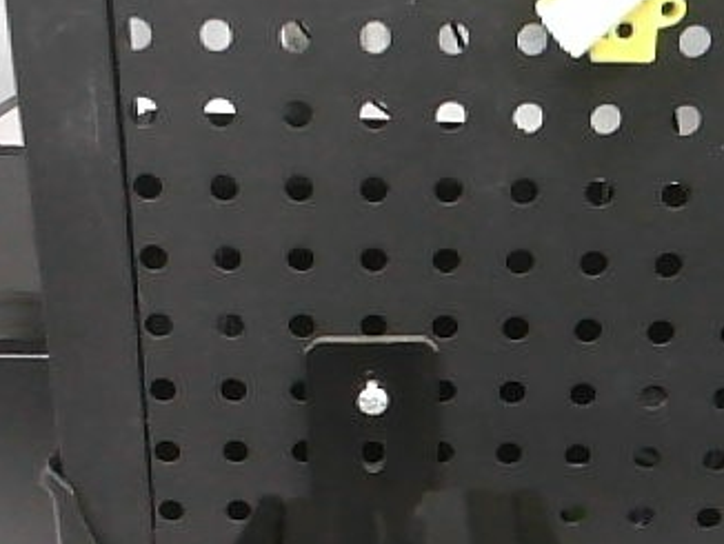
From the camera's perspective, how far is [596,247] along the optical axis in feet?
0.763

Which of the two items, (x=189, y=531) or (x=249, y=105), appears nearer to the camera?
(x=249, y=105)

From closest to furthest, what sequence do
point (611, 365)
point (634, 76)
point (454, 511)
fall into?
point (454, 511) → point (634, 76) → point (611, 365)

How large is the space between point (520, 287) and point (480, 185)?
0.081ft

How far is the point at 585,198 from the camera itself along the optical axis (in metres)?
0.229

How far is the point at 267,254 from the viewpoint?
238 millimetres

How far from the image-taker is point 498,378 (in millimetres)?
245

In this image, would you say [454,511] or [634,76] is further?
[634,76]

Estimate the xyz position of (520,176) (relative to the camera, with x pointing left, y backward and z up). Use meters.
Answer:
(-0.033, -0.228, 0.020)

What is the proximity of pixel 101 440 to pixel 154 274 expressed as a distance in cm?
4.4

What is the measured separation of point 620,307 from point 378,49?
7.6 cm

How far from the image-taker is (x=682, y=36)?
220 millimetres

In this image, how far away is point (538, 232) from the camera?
0.764 ft

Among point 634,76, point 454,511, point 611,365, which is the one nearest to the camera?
point 454,511

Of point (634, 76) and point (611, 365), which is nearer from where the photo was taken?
point (634, 76)

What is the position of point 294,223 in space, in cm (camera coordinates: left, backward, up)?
(1.4, -23.5, 1.0)

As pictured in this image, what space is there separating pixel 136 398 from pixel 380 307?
0.197ft

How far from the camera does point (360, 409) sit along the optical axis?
0.806ft

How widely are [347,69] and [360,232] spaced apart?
0.035m

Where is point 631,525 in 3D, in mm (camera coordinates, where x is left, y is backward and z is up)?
(-64, -257, -60)

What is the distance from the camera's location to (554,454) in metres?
0.251

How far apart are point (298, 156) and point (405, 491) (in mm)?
82

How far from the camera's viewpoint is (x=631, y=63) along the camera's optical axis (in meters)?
0.219
